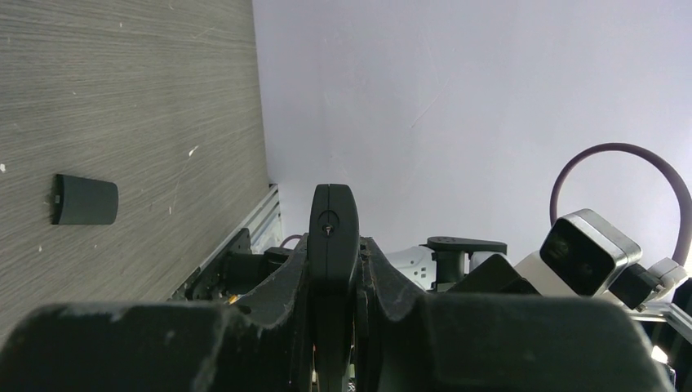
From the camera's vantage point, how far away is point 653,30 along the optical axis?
0.640 metres

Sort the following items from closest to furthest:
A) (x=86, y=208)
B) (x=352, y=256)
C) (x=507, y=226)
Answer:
(x=352, y=256) → (x=86, y=208) → (x=507, y=226)

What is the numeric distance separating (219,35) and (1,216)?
1.285 ft

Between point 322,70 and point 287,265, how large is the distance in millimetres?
671

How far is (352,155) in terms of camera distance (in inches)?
30.46

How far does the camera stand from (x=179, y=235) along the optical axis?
429 millimetres

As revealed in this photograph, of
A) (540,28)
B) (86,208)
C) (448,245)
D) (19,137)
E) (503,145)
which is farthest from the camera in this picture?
(503,145)

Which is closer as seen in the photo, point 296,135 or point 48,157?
point 48,157

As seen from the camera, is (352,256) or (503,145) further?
(503,145)

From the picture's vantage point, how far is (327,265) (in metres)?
0.097

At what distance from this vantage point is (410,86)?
0.713 m

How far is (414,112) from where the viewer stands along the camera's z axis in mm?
730

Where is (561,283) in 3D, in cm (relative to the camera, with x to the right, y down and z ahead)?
(15.0, 6.0, 24.3)

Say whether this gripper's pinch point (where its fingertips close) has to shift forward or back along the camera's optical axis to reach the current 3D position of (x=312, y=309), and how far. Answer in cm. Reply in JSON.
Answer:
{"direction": "back", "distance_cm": 5.3}

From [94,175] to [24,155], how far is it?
60 mm

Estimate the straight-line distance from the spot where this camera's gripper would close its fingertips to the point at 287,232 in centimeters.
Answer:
72.8

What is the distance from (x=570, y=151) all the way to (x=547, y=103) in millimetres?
117

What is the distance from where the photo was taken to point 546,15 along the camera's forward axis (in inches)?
25.45

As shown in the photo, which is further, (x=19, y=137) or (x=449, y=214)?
(x=449, y=214)

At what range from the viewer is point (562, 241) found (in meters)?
0.229

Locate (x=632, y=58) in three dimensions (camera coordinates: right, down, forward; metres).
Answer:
(0.542, -0.262, 0.658)

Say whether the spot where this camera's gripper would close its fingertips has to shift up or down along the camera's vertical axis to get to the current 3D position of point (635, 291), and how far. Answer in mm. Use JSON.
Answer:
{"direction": "down", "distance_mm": 37}

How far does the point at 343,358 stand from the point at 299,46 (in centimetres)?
69.5

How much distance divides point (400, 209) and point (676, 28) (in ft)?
1.990

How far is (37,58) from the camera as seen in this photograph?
0.249 meters

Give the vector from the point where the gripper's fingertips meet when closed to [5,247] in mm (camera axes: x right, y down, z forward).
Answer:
(-221, 14, 80)

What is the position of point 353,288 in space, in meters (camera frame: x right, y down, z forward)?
(0.002, 0.026, 0.098)
